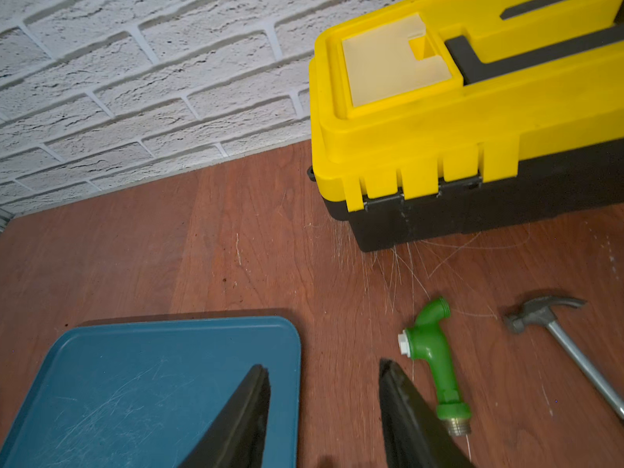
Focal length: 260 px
How far to the left or right of where the gripper is pointing is the green nozzle at column 436, row 361?
Answer: 9.4 centimeters right
Which way is the hammer at column 585, row 364 from the fingertips, left or right, and how far?
Answer: 20.8 centimeters right
what is distance of the hammer at column 585, row 364 to the camera
Answer: 21.1 centimeters
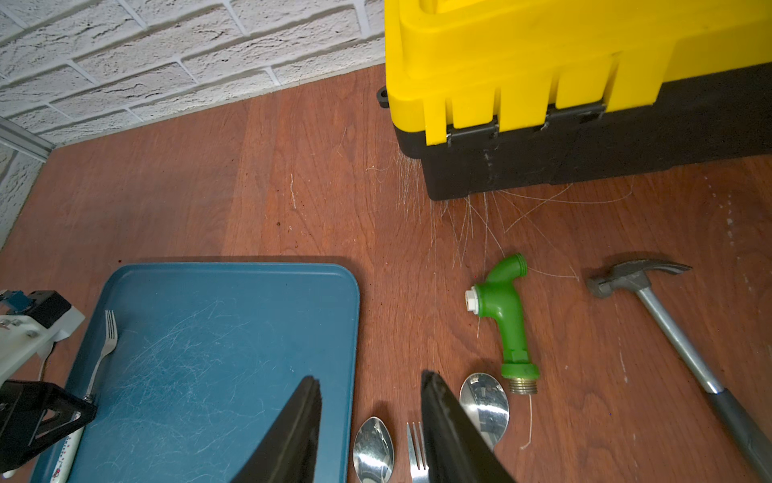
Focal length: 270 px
How far to the left or right of where the gripper is pointing is the hammer at column 676, row 337?
Answer: 21.9 centimeters right
Which way is the green hose fitting at column 508, row 318 from the fingertips, left or right, and how far?
Answer: 10.7 centimeters right
what is distance of the green hose fitting at column 508, row 318 to the camera
Answer: 21.7 centimeters
